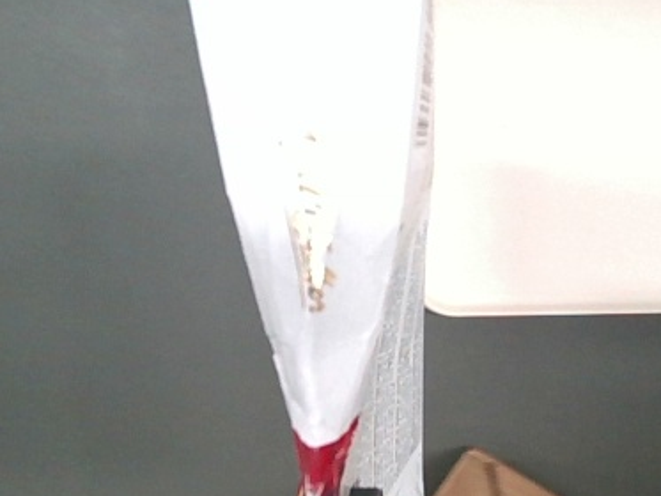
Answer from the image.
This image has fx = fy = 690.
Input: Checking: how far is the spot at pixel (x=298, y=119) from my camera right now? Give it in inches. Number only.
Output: 4.6
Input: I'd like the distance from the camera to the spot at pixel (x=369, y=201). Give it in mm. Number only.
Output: 118
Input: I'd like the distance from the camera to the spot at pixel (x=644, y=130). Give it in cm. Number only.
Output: 47.2
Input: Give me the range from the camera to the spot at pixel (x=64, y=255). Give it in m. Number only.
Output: 0.535
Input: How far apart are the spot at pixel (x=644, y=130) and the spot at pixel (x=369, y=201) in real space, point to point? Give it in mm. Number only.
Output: 421
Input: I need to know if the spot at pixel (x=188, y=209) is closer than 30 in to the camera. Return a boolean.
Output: true
